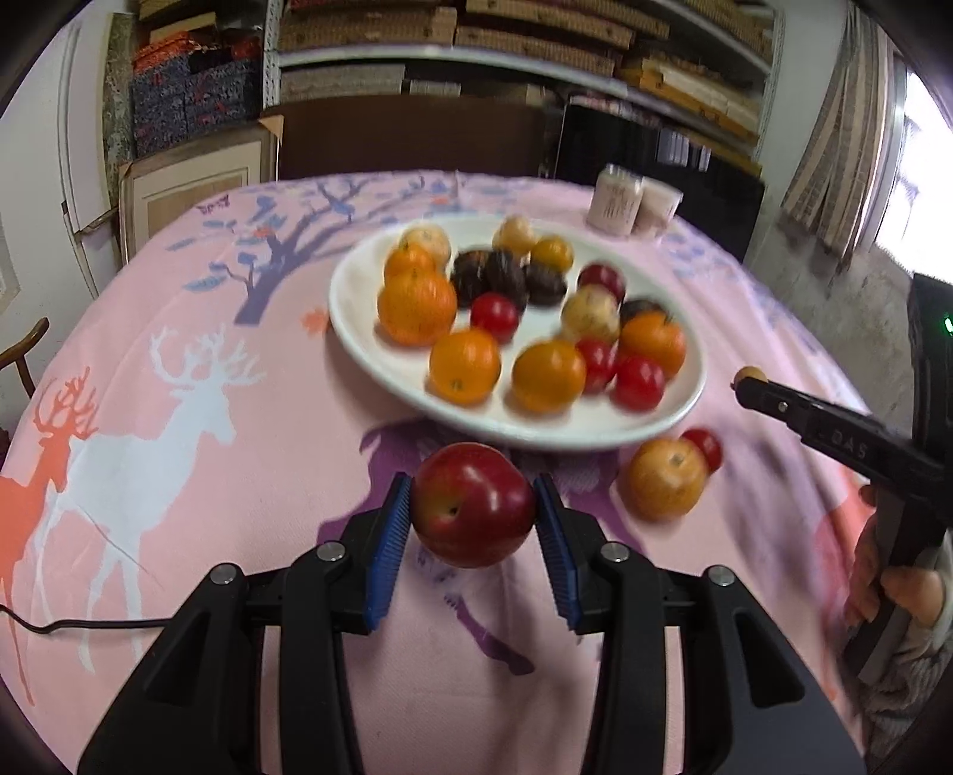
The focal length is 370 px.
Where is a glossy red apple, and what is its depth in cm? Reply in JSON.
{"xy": [474, 504], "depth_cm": 10.0}
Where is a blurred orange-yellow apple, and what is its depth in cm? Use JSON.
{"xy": [665, 486], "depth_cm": 14.8}
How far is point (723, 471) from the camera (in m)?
0.189
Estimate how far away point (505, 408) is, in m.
0.191
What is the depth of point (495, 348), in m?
0.180
